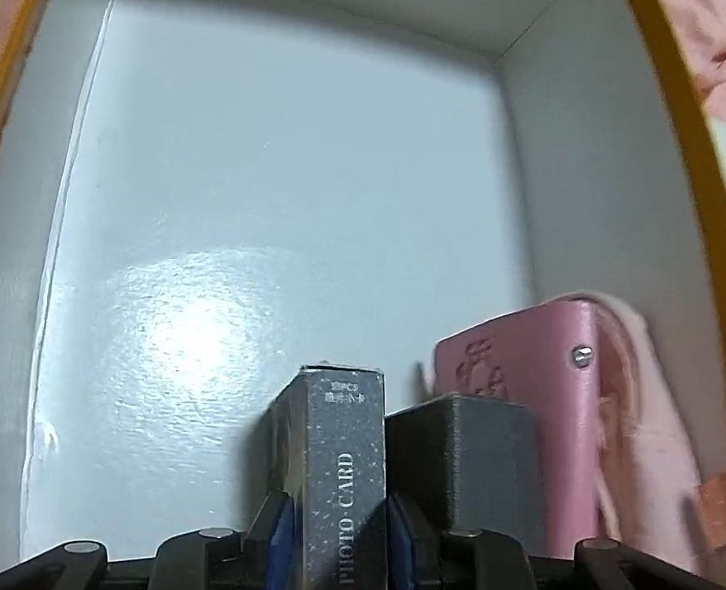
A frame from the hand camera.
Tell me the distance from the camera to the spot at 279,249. 24.7 cm
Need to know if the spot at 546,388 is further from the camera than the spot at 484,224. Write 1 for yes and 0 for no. 0
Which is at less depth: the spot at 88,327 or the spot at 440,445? the spot at 440,445
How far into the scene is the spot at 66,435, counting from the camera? 18.9 cm
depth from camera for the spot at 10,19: 17.9 cm
